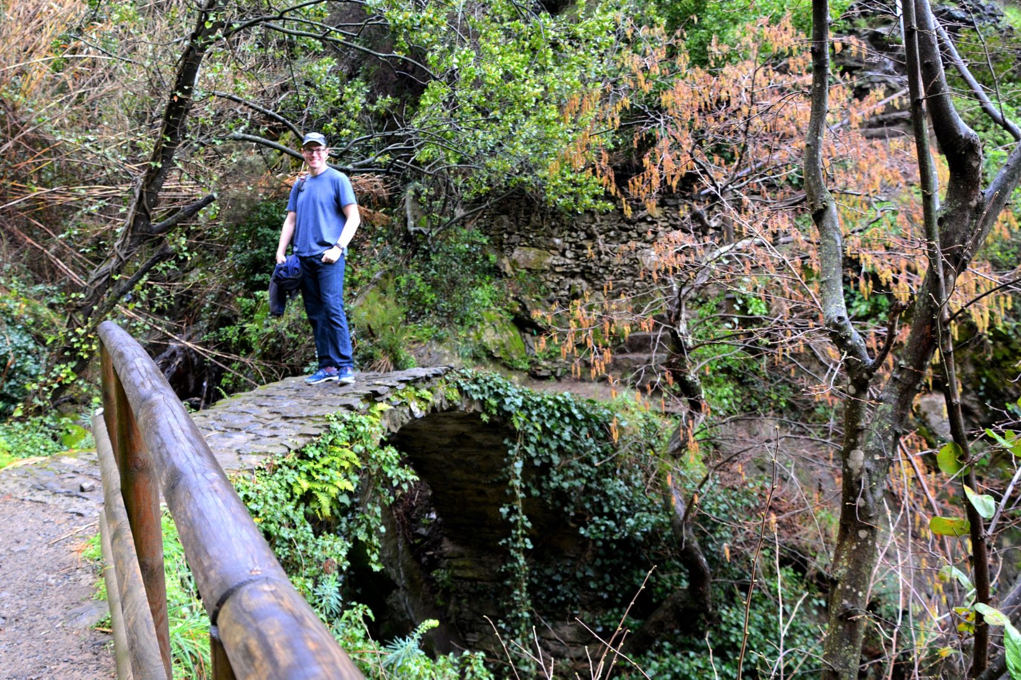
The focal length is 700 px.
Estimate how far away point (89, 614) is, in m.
2.689
